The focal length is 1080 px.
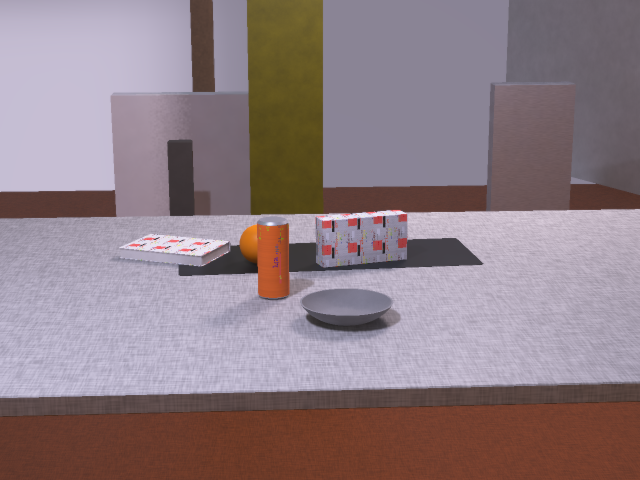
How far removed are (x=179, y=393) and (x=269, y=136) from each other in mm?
2246

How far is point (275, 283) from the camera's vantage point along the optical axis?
71.45 inches

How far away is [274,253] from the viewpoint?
180.2 centimetres

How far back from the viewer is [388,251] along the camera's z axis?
2.060m

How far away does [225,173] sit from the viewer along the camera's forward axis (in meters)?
4.067

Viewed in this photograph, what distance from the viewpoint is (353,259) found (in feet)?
6.688

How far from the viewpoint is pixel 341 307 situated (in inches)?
69.49

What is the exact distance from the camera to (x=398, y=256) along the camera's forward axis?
2.070 metres

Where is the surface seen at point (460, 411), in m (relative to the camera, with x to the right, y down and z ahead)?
(0.416, 0.508, 3.206)

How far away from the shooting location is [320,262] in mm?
2032

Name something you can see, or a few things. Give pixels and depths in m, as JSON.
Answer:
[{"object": "can", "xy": [273, 257], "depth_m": 1.804}, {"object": "bowl", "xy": [346, 305], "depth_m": 1.769}]

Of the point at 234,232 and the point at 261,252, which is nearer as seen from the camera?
the point at 261,252

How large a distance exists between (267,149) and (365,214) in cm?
160.3

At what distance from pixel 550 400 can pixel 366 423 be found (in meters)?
1.707

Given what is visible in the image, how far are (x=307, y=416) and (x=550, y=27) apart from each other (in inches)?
175.71

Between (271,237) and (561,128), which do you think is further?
(561,128)

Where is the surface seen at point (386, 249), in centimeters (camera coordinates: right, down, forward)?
(12.6, 1.8, 205.8)

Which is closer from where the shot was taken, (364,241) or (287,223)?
(287,223)
